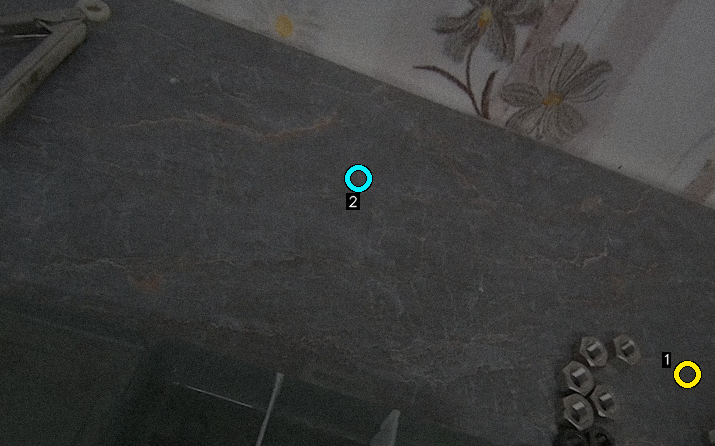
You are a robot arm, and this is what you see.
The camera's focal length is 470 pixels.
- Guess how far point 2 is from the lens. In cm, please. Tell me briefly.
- It's roughly 41.1 cm from the lens.
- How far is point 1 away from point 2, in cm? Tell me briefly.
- Roughly 32.1 cm in a straight line.
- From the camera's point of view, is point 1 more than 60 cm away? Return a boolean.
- false
